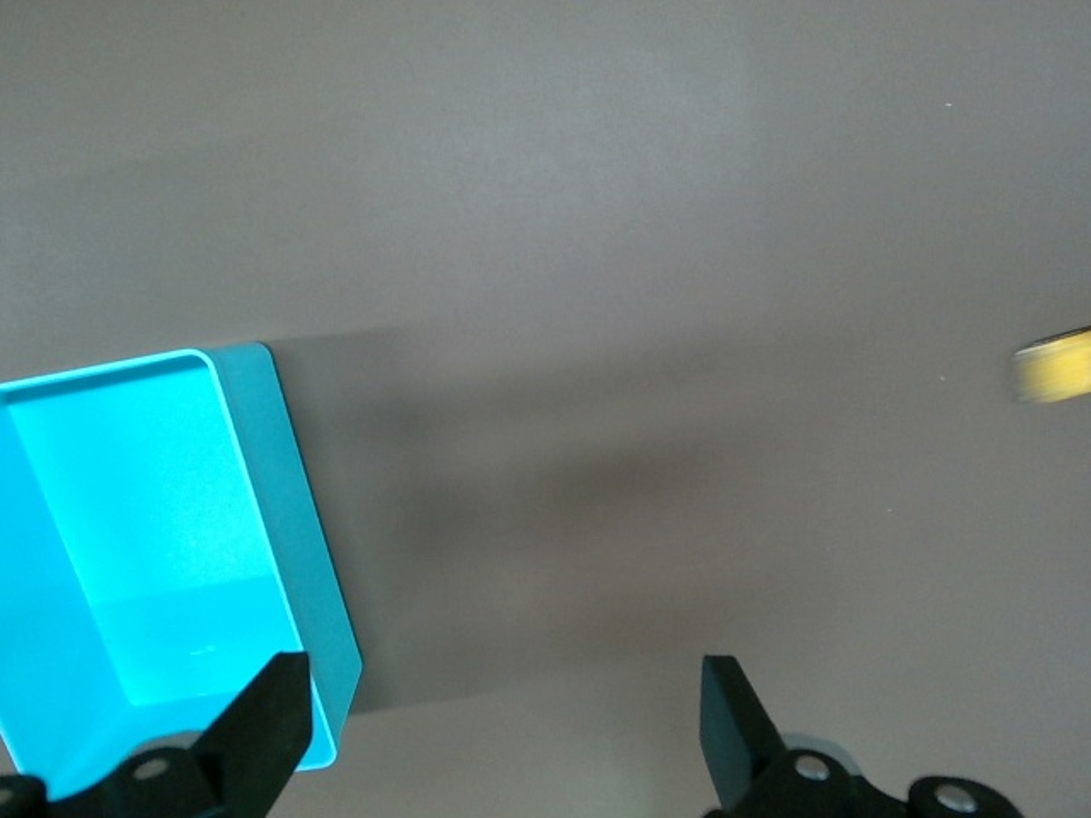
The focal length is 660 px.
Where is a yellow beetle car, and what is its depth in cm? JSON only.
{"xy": [1057, 367], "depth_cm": 51.1}
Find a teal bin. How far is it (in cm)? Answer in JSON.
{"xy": [154, 512], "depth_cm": 55.1}
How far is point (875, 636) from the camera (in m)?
0.571
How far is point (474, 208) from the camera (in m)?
0.491
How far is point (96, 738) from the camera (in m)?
0.557
